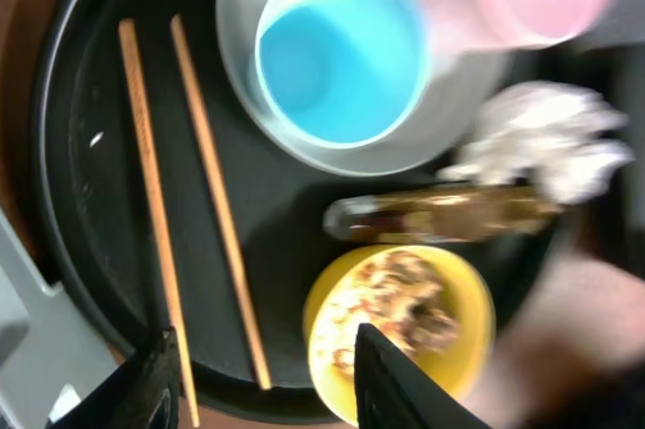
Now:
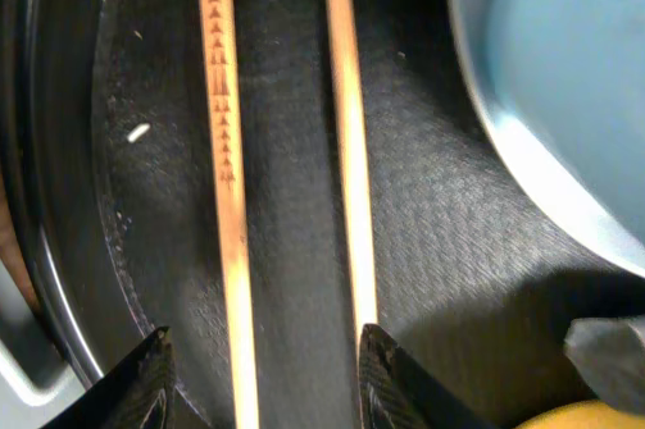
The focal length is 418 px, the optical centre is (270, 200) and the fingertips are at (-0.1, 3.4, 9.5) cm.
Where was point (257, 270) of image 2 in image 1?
[171, 228]
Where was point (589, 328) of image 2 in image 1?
[331, 210]
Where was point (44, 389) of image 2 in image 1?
[52, 288]
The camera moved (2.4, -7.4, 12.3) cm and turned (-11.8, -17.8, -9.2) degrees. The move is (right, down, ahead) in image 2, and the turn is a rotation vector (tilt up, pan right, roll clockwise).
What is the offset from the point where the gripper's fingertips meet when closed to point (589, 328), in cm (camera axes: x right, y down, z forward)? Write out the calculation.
Same point in image 1: (331, 210)
Lens distortion: small
With the camera's turn undone = (331, 210) rotated by (11.8, 17.8, 9.2) degrees = (481, 142)
Shift in y = 142 - 328 = -186 px
Pixels from centre = 142 - 200 = -58 px
Depth = (focal length × move down - pixels from centre × move ahead) / shift = (418 × (-7.4) - (-58) × 12.3) / (-186) = (-3093.2 - (-713.4)) / (-186) = -2379.8 / (-186) = 12.8 cm
Right of the camera ≈ 9.9 cm
Down from the camera ≈ 4.0 cm
Offset = (right, down, depth) - fingertips = (9.9, 4.0, 12.8) - (-0.1, 3.4, 9.5) = (10.0, 0.6, 3.3) cm
Between the fingers? no
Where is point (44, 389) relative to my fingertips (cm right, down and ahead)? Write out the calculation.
Same point in image 1: (52, 288)
Lens distortion: small
With the camera's turn undone = (52, 288) rotated by (11.8, 17.8, 9.2) degrees = (197, 174)
Shift in y = 174 - 389 = -215 px
Pixels from centre = 174 - 200 = -26 px
Depth = (focal length × move down - pixels from centre × move ahead) / shift = (418 × (-7.4) - (-26) × 12.3) / (-215) = (-3093.2 - (-319.8)) / (-215) = -2773.4 / (-215) = 12.9 cm
Right of the camera = (x - centre x) × depth / focal length = (44 - 270) × 12.9 / 418 = -7.0 cm
Down from the camera = (y - centre y) × depth / focal length = (389 - 200) × 12.9 / 418 = 5.8 cm
Offset = (right, down, depth) - fingertips = (-7.0, 5.8, 12.9) - (-0.1, 3.4, 9.5) = (-6.9, 2.4, 3.4) cm
Between the fingers? no
